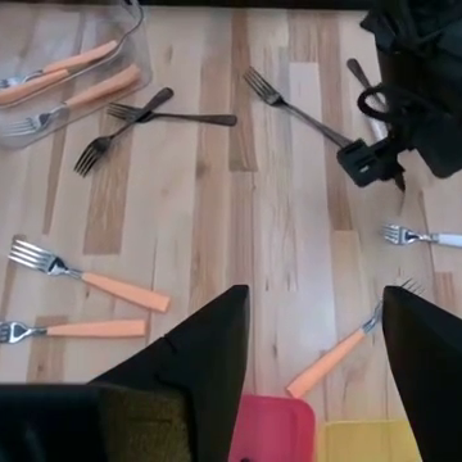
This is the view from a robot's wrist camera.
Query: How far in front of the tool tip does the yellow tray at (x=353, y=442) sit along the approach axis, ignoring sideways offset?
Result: About 0.248 meters, forward only.
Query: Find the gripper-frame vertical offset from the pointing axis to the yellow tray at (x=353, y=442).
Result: The gripper should go 0.317 meters down.
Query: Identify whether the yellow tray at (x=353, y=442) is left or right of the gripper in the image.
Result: Right, judging by the image.
